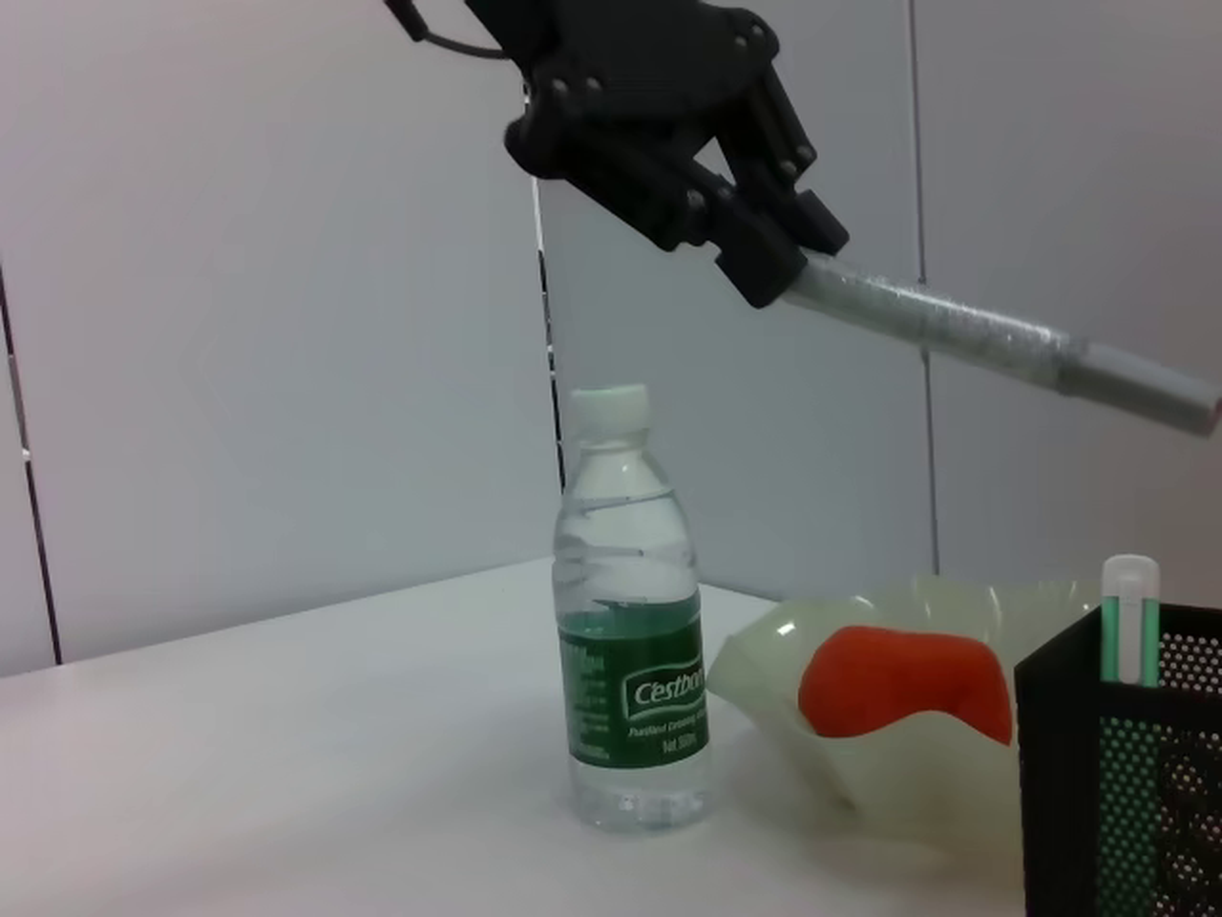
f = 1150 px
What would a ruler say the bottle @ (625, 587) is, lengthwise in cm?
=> 17.5 centimeters
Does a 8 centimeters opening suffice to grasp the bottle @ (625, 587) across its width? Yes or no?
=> yes
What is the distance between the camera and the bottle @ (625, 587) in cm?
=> 44.9 centimeters
